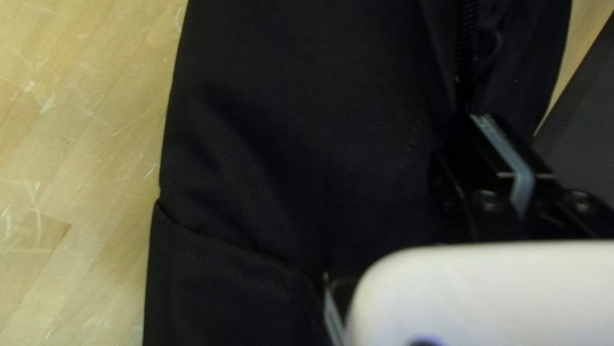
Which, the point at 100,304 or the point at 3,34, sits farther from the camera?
the point at 100,304

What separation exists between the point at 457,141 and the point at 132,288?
0.976 ft

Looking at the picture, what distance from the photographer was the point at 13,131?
0.28 meters

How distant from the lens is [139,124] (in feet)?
1.05

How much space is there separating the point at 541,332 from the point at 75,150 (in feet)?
1.00

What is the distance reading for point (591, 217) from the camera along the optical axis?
0.11m

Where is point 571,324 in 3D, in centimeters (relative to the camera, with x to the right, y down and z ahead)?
(3.8, 2.2, 6.9)

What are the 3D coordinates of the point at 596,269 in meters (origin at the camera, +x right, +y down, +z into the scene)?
(0.047, 0.016, 0.078)

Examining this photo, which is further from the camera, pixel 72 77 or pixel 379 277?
pixel 72 77

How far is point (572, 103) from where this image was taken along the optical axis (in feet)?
2.32

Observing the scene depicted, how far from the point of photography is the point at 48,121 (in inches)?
11.40

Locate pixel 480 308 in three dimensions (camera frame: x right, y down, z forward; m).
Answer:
(0.026, 0.020, 0.071)

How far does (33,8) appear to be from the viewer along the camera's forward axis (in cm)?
26.5

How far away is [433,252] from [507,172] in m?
0.05

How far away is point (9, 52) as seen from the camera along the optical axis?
0.874 feet

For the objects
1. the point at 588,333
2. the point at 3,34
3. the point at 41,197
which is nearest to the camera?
the point at 588,333

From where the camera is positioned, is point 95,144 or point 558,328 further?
point 95,144

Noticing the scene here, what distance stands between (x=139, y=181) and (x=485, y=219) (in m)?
0.28

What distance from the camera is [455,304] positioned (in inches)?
2.83

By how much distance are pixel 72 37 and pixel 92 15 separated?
0.062 ft

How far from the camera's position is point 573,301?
0.07 meters

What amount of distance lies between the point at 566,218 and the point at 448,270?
2.10 inches

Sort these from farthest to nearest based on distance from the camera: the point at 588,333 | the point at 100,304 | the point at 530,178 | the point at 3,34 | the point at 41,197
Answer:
the point at 100,304, the point at 41,197, the point at 3,34, the point at 530,178, the point at 588,333
